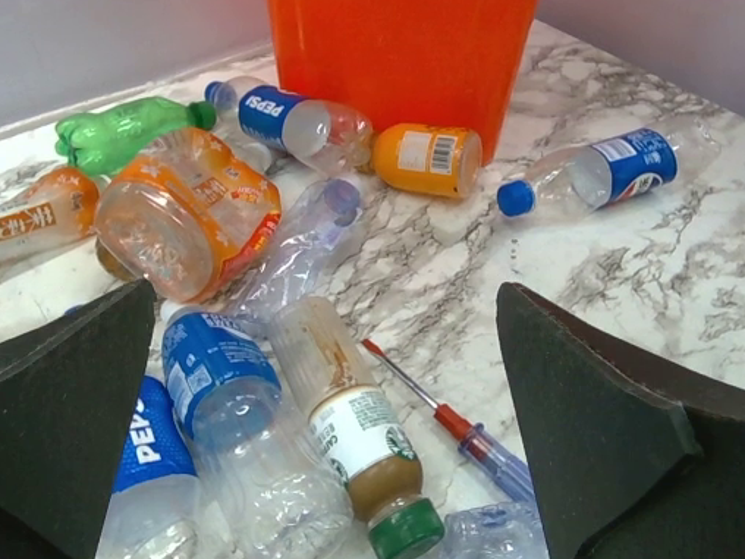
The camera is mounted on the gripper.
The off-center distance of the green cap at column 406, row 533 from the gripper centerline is 3.6cm to the right.
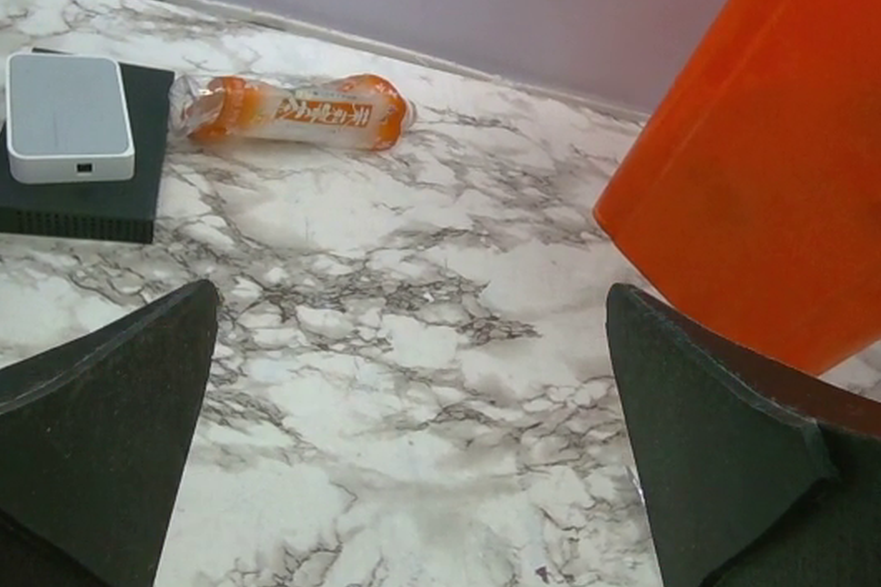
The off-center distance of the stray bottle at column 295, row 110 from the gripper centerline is 10.2cm to the left.
